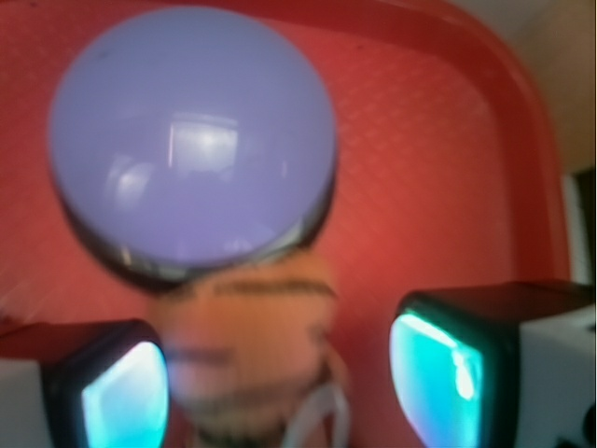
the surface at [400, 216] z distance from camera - 4.7 in
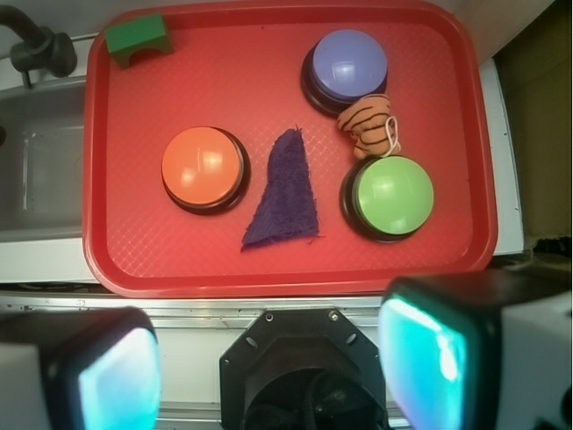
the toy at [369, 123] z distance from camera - 10.2 in
